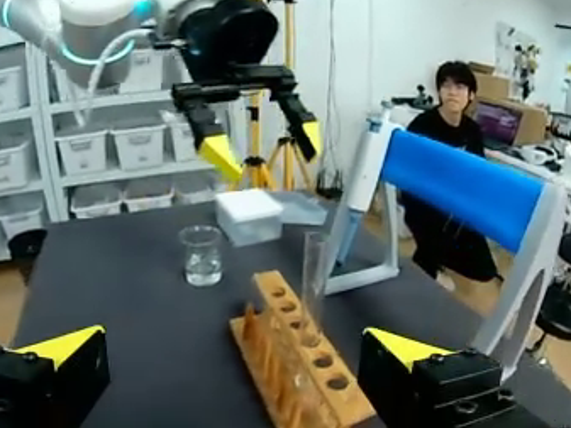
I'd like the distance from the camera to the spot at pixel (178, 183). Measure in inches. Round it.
about 88 in
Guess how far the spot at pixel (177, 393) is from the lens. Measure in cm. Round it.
about 36 cm
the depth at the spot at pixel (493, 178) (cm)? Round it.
about 31 cm
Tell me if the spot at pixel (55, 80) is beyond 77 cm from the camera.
yes
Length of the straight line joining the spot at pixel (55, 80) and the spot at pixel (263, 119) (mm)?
about 1441 mm
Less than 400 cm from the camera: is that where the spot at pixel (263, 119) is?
yes
